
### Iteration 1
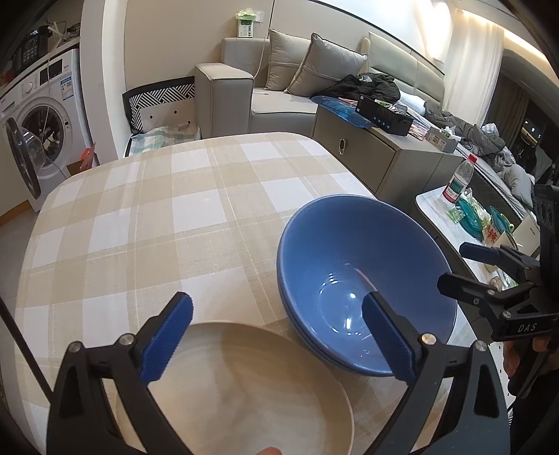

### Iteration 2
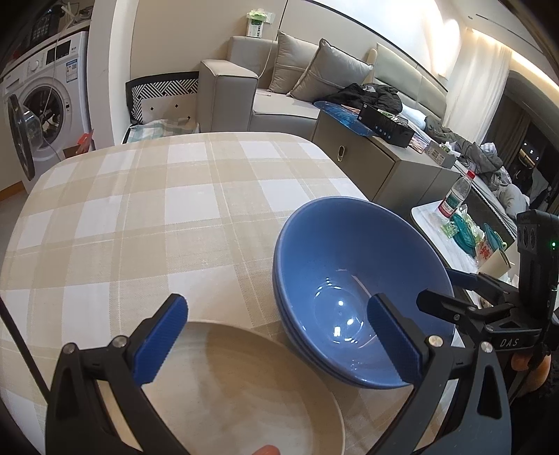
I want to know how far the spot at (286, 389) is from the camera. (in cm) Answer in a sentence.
It's 14.5 centimeters away.

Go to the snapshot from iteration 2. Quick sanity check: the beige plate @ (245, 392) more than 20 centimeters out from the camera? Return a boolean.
false

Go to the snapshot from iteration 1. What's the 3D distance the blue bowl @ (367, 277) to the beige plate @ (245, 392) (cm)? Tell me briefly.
Around 17.6 centimeters, point to point.

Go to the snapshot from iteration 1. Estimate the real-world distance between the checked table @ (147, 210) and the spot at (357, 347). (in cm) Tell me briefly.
Somewhere around 33.1 centimeters.

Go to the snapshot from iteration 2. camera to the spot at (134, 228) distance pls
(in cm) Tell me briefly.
Depth: 23.4 centimeters.

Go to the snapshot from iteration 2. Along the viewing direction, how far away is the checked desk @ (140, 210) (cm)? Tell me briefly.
25.4 centimeters from the camera.

